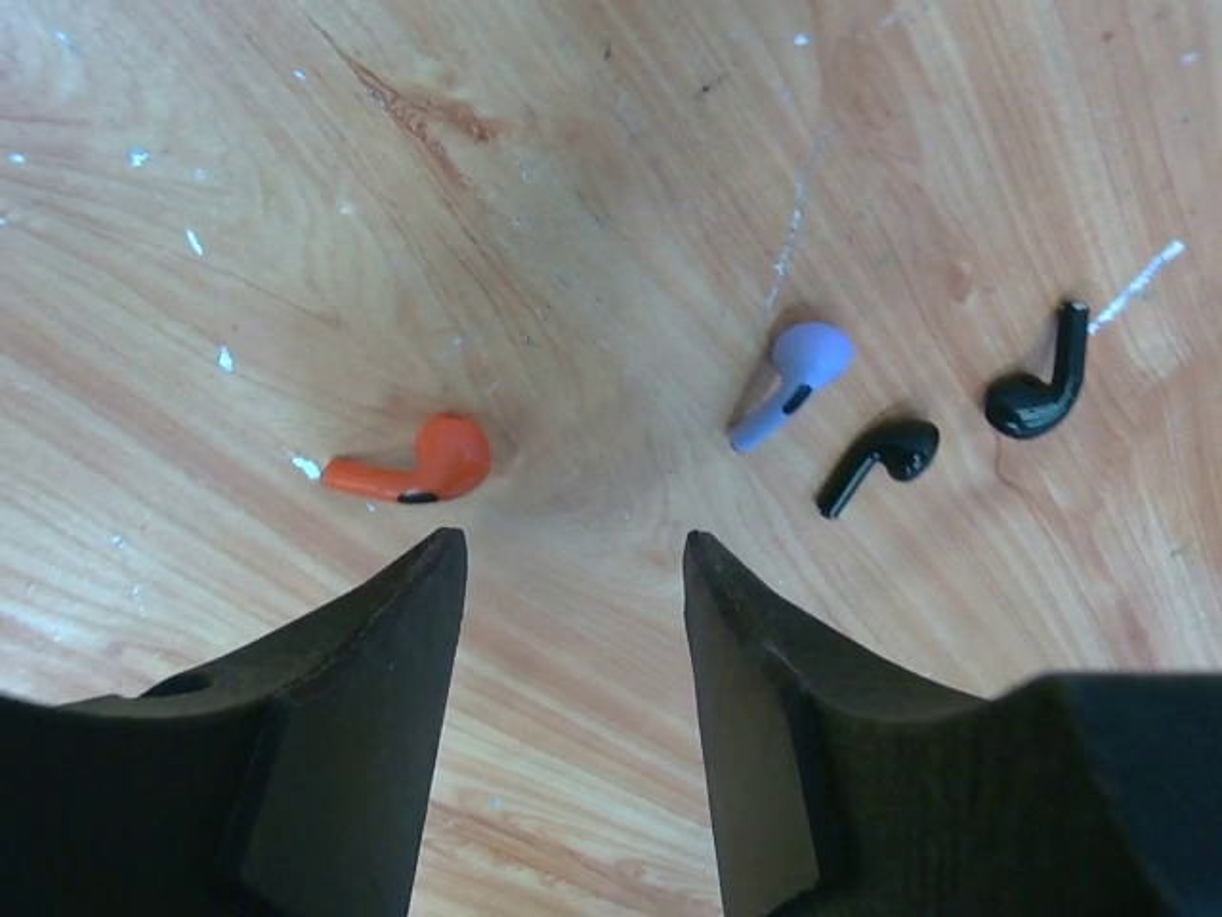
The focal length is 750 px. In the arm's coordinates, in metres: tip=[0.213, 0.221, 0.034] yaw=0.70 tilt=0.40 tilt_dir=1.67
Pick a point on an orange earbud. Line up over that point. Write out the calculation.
Orange earbud: pixel (451, 457)
Spot straight below the gripper: (556, 497)
Gap right in the picture ≈ -0.021 m
Gap up in the picture ≈ 0.017 m
Picture right, in the arm's axes = (cos(yaw), sin(yaw)) = (cos(0.70), sin(0.70)) = (0.765, 0.644)
Picture up, in the arm's axes = (-sin(yaw), cos(yaw)) = (-0.644, 0.765)
Move = gap right × picture right + gap up × picture up = -0.021 × (0.765, 0.644) + 0.017 × (-0.644, 0.765) = (-0.027, -0.001) m
Target = tip + move = (0.213, 0.221) + (-0.027, -0.001) = (0.186, 0.220) m
Length of the move = √((-0.027)² + (-0.001)²) = 0.027 m
Lined up before the move (within 0.02 m)? 0.027 ≥ 0.02, so no
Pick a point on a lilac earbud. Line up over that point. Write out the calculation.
Lilac earbud: pixel (791, 379)
Spot straight below the gripper: (556, 497)
Gap right in the picture ≈ 0.047 m
Gap up in the picture ≈ 0.030 m
Picture right, in the arm's axes = (cos(yaw), sin(yaw)) = (cos(0.70), sin(0.70)) = (0.765, 0.644)
Picture up, in the arm's axes = (-sin(yaw), cos(yaw)) = (-0.644, 0.765)
Move = gap right × picture right + gap up × picture up = 0.047 × (0.765, 0.644) + 0.030 × (-0.644, 0.765) = (0.017, 0.053) m
Target = tip + move = (0.213, 0.221) + (0.017, 0.053) = (0.230, 0.274) m
Length of the move = √(0.017² + 0.053²) = 0.056 m
Lined up before the move (within 0.02 m)? 0.056 ≥ 0.02, so no
